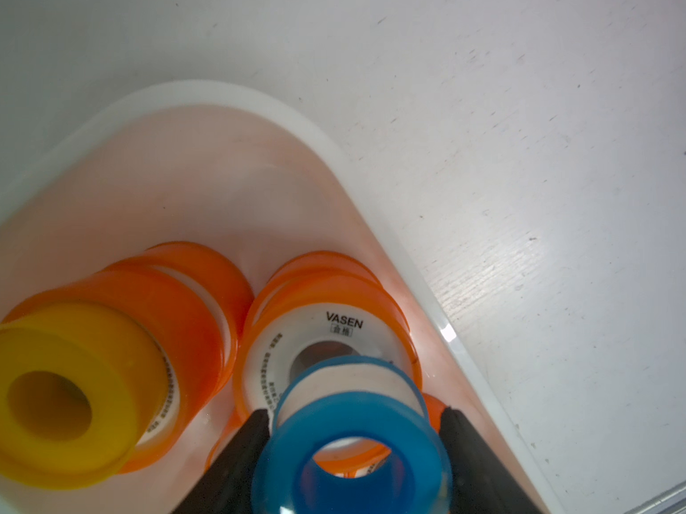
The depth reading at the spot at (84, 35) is 0.139 meters.
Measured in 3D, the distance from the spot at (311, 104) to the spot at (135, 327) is 0.111 meters.
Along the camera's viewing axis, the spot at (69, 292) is 0.110 meters out.
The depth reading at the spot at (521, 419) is 0.177 meters.
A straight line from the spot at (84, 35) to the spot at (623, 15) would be 0.243 meters long.
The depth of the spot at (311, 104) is 0.141 meters.
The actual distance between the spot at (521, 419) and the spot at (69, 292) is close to 0.231 meters.
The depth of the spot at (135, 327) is 0.110 meters.
